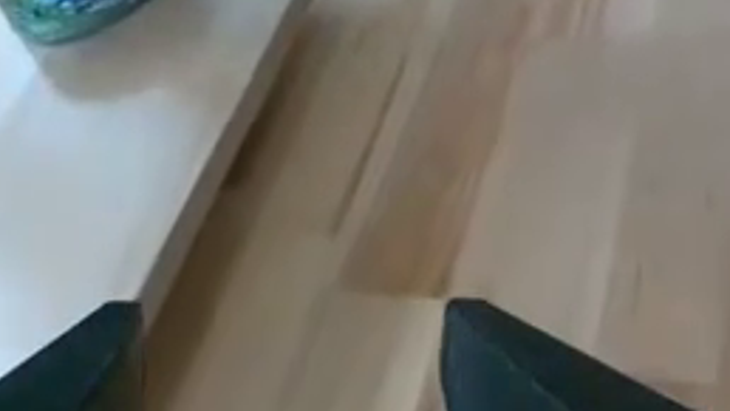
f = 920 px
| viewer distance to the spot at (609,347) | 0.258 m |
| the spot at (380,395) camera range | 0.268 m |
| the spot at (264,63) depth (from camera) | 0.326 m |
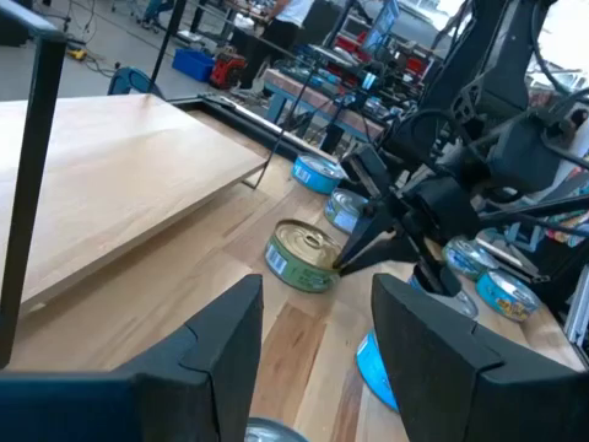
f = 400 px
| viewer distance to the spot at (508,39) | 0.445 m |
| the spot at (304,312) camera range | 0.370 m |
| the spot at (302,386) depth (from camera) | 0.293 m |
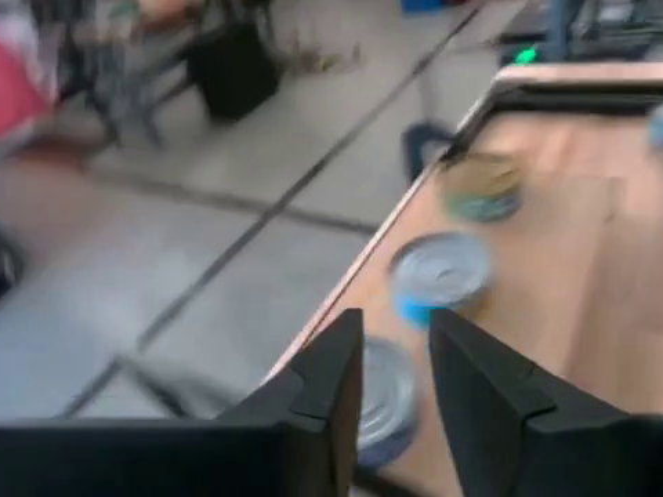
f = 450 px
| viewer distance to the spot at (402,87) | 3.076 m |
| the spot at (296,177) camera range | 2.512 m |
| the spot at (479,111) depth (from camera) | 0.692 m |
